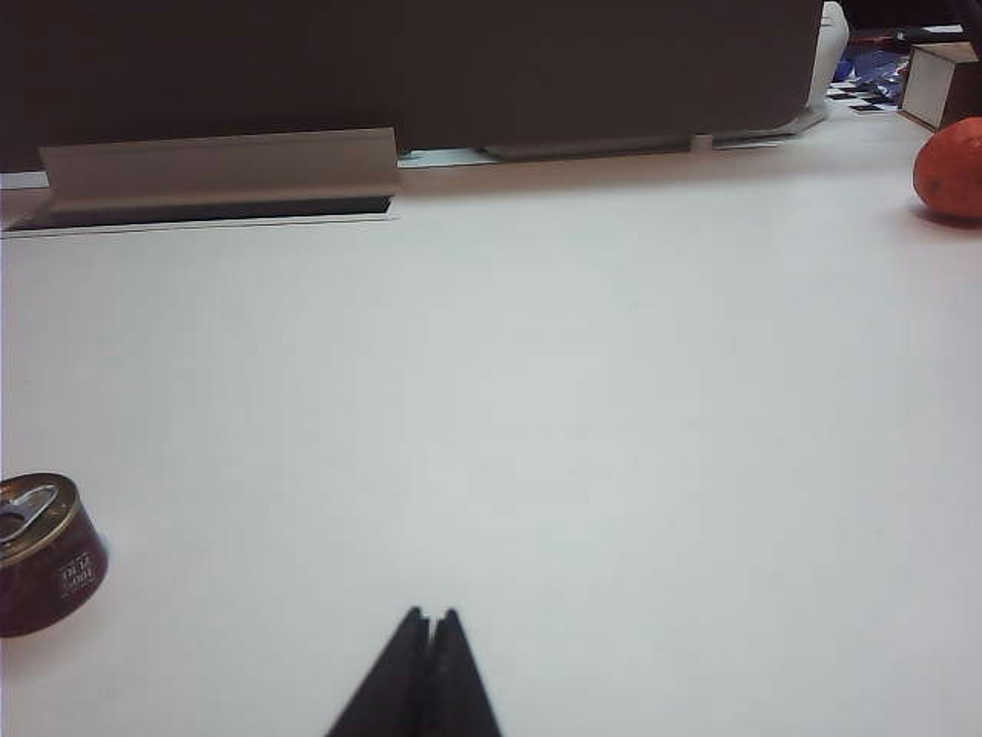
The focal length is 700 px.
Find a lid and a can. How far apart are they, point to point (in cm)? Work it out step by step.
Lid: at (39, 502), depth ≈ 28.1 cm
Can: at (52, 551), depth ≈ 26.7 cm
Offset in the image plane ≈ 2.2 cm
Depth offset = 28.1 - 26.7 = 1.4 cm
Straight-line distance = √(offset in the image plane² + depth offset²) = √(2.2² + 1.4²) = 2.6 cm
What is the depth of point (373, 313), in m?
0.48
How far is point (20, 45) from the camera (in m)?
0.69
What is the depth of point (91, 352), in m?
0.46
